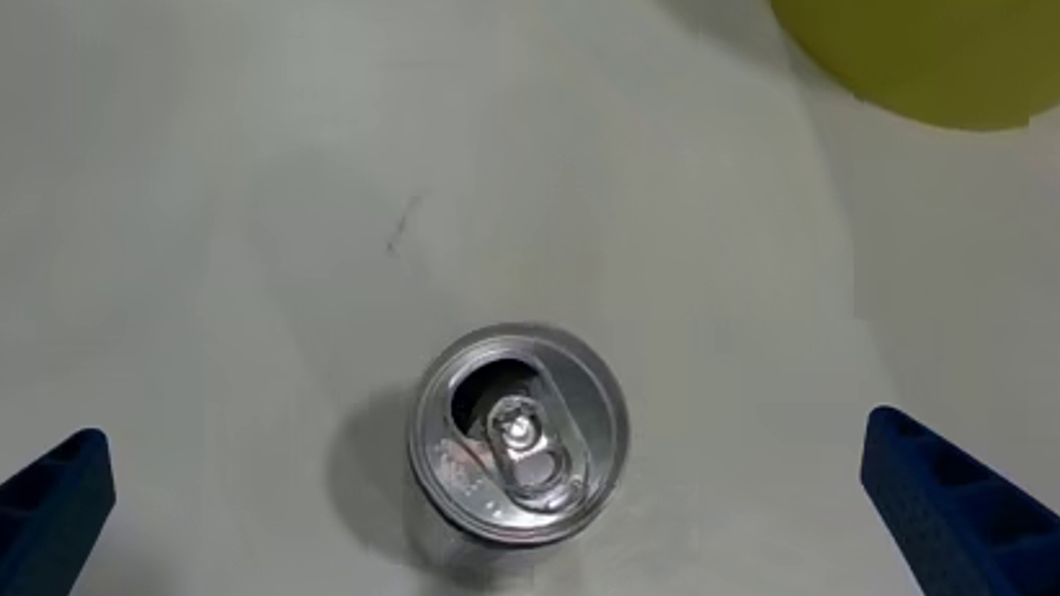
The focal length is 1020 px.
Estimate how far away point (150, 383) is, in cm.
33.2
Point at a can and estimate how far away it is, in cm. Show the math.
Location: (493, 445)
Opposite edges: (511, 327), (526, 553)
Apparent span = sqrt((526 - 511)**2 + (553 - 327)**2) = 226 px
Actual span ~ 5.2 cm
Distance from the camera = focal length * actual span / apparent span = 1020 * 5.2 / 226 = 23.5 cm
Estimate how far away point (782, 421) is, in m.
0.347
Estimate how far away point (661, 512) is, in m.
0.328
